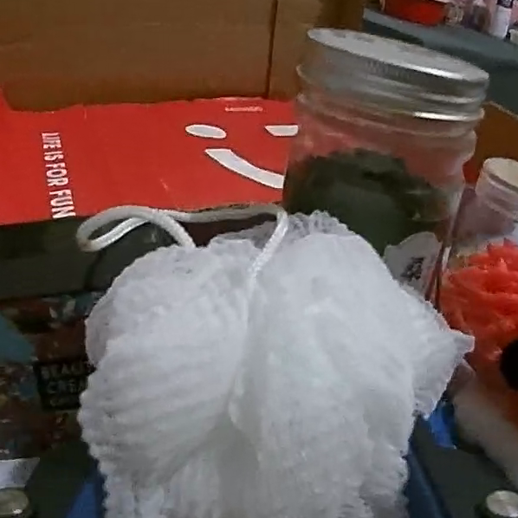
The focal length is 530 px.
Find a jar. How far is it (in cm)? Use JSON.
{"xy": [386, 117], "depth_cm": 13.1}
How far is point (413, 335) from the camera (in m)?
0.100
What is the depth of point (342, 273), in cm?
10.0
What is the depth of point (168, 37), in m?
0.423
